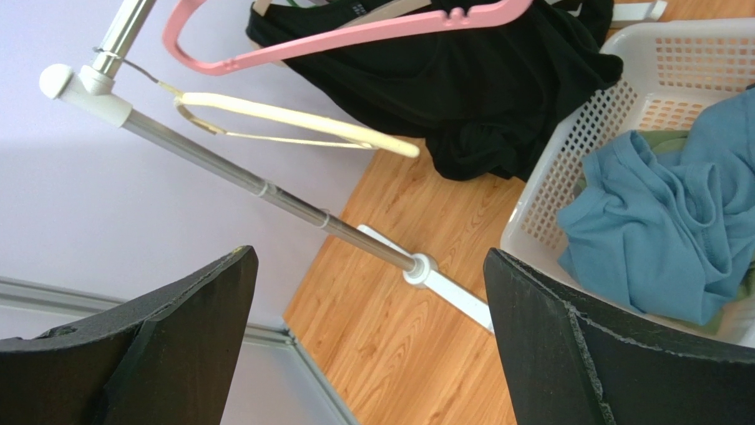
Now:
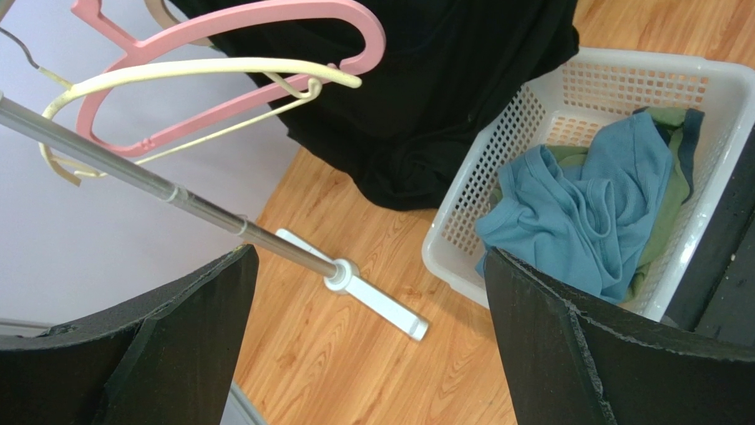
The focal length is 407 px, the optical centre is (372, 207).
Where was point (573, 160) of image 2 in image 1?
[670, 145]
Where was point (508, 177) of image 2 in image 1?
[593, 166]
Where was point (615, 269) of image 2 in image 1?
[722, 262]
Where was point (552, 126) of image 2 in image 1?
[645, 110]
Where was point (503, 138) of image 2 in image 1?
[587, 126]
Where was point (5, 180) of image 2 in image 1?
[132, 182]
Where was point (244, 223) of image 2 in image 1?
[327, 217]
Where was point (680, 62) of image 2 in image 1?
out of view
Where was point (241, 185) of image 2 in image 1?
[324, 183]
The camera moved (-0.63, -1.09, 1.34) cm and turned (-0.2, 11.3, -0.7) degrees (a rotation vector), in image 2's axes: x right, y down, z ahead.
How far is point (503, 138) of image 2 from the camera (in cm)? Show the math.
Match in image 1: (587, 126)
Lens distortion: small
Corrected for the turn = (587, 126) rotated by (0.2, -11.3, 0.7) degrees = (494, 133)
Disparity in x = 494 - 503 = -9 px, too small to triangulate
Depth by eye ~ 56.8 cm
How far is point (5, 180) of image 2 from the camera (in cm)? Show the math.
Match in image 1: (132, 182)
Lens distortion: small
Corrected for the turn = (132, 182) rotated by (0.2, -11.3, 0.7) degrees = (8, 173)
Disparity in y = 173 - 180 = -7 px, too small to triangulate
Depth by eye ~ 56.7 cm
